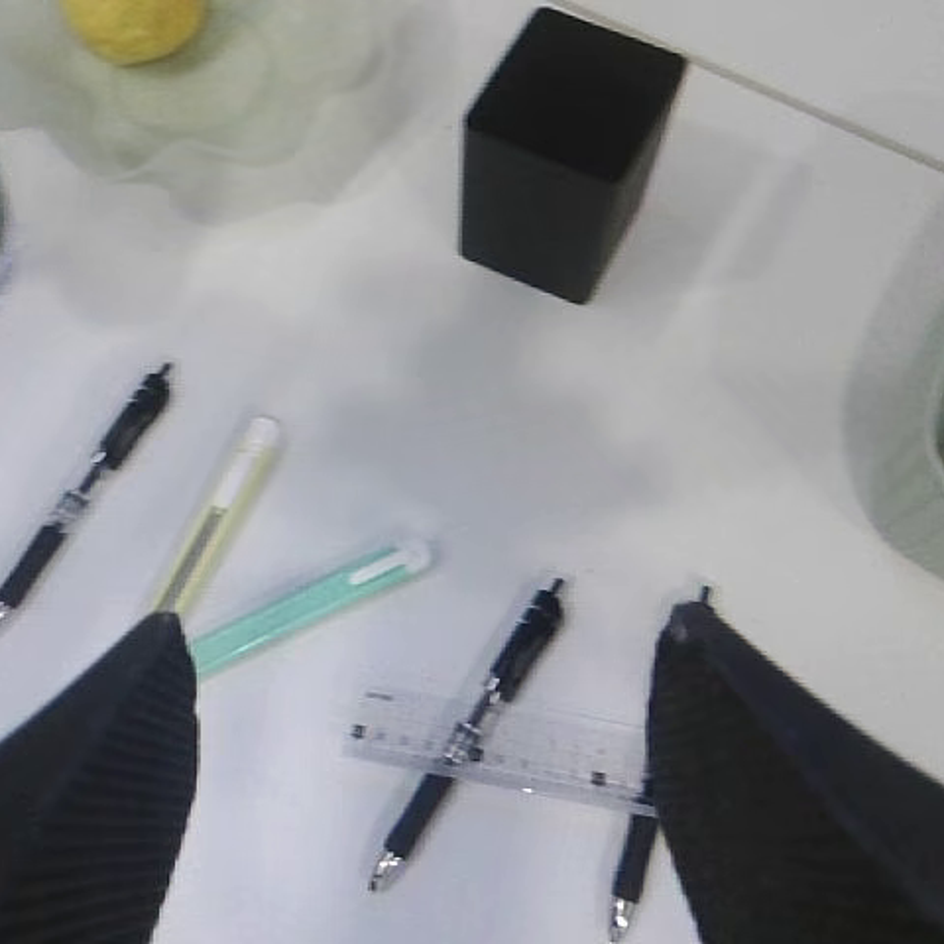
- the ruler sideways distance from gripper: 62 millimeters right.
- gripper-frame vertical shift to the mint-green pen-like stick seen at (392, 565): 157 millimeters down.
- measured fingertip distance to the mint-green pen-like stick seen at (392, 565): 309 millimeters.
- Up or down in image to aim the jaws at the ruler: Down.
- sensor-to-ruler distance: 395 millimeters.
